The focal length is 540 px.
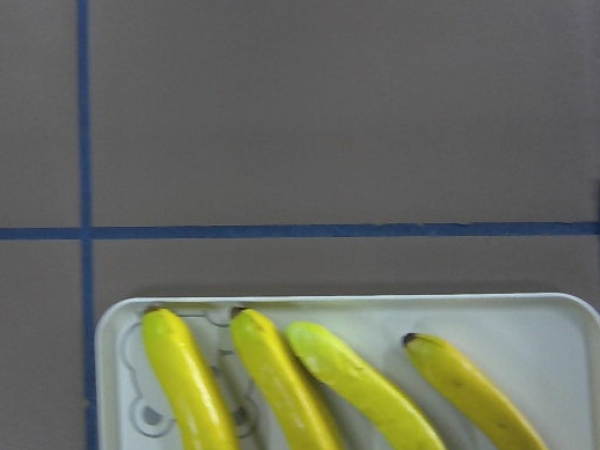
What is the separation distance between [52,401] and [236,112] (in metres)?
0.279

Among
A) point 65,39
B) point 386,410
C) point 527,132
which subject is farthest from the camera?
point 65,39

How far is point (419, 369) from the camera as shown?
39.2cm

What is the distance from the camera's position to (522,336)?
0.408 metres

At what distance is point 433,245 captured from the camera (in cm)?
41.6

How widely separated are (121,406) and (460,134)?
13.46 inches

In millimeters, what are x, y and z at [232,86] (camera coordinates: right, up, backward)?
(-55, 112, -430)

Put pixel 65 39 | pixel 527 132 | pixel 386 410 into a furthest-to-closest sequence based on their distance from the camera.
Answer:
pixel 65 39 → pixel 527 132 → pixel 386 410

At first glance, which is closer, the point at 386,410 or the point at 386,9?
the point at 386,410

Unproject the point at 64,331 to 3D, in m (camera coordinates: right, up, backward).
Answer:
(-0.192, -0.087, -0.436)

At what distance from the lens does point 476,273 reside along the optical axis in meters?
0.413

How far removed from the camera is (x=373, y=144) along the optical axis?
42.1 cm

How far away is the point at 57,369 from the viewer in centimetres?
43.5

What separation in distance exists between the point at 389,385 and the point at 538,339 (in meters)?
0.118

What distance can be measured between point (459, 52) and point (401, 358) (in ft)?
0.785

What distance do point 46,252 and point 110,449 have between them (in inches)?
6.55

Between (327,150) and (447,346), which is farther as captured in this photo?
(327,150)

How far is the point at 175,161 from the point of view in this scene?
0.432m

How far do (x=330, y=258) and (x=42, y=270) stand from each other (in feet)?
0.777

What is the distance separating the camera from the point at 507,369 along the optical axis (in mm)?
409

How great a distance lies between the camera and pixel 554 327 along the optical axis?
40.6 centimetres

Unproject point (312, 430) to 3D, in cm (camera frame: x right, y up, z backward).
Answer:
(0.8, -14.5, -38.4)

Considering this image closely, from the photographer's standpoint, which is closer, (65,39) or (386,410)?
(386,410)
